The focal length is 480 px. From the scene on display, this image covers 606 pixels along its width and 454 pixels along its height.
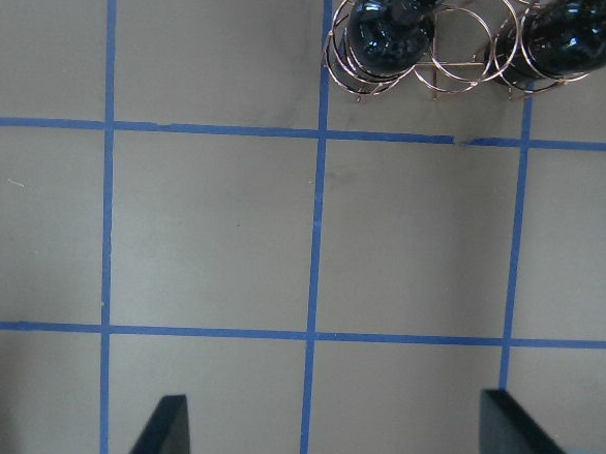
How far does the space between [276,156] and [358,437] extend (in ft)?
1.170

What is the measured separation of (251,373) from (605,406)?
441mm

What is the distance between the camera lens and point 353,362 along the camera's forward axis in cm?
58.0

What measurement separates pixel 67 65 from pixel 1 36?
8.0 cm

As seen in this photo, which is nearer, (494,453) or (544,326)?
(494,453)

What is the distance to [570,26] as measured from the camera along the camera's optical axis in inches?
15.36

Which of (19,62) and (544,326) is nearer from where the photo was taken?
(19,62)

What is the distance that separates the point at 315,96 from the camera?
1.801ft

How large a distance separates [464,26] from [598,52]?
0.631ft

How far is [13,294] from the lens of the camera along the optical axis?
22.02 inches

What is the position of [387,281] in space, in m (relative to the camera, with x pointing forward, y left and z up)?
(0.572, -0.100, -0.065)

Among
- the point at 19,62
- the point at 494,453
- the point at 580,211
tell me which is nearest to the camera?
the point at 494,453

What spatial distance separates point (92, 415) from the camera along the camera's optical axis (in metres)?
0.576

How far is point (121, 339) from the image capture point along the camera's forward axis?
1.866ft

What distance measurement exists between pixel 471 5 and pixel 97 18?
1.390 feet

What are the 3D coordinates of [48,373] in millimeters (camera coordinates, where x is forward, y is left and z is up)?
(570, 306, -176)

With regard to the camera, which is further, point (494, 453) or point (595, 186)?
point (595, 186)

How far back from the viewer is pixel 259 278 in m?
0.567

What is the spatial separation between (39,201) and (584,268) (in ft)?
2.133

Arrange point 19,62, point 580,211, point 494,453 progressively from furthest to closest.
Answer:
point 580,211 → point 19,62 → point 494,453

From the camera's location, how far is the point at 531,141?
22.09 inches

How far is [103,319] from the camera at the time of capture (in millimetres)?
566

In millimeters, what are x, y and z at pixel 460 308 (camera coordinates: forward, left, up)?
(578, -190, -98)
